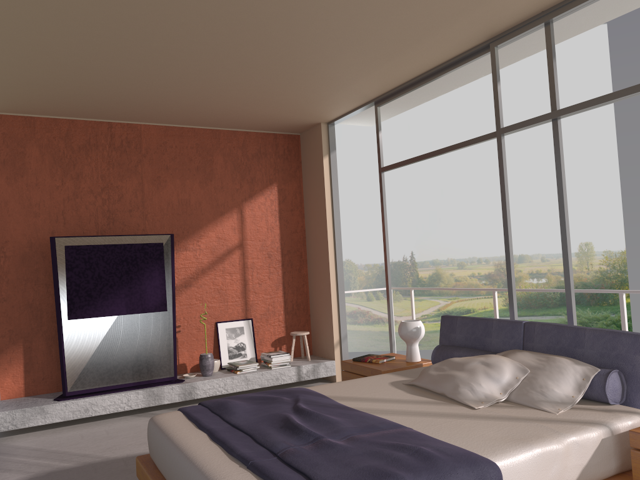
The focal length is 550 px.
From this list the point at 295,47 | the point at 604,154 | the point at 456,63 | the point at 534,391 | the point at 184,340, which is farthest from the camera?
the point at 604,154

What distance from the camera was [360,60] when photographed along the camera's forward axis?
478 cm

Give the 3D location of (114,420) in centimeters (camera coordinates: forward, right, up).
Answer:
(551, -204, -179)

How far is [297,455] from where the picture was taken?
2393 mm

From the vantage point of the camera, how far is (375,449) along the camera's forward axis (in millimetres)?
2410

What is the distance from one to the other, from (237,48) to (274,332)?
369cm

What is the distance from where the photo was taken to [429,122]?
2328 centimetres

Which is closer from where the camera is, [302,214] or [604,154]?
[302,214]

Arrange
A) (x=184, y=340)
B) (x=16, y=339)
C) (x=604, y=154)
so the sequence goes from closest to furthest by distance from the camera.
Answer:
(x=16, y=339) < (x=184, y=340) < (x=604, y=154)

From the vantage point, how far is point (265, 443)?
2.61 metres

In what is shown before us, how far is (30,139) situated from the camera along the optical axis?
18.9ft

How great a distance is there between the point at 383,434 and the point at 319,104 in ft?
13.5

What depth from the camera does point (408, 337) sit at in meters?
4.59

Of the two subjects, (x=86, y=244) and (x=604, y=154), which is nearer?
(x=86, y=244)

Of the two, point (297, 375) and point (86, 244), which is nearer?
point (86, 244)

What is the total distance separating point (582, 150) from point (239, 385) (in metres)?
20.3

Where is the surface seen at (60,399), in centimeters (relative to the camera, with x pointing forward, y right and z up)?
(532, -249, -153)

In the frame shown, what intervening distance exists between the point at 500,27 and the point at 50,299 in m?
4.98

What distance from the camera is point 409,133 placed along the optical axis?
23.4m

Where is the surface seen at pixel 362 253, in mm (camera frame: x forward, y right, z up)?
(23611, 1824, -572)

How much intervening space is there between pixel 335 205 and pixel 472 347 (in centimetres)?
305

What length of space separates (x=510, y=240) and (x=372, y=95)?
89.9 inches

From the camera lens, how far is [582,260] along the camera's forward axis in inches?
864
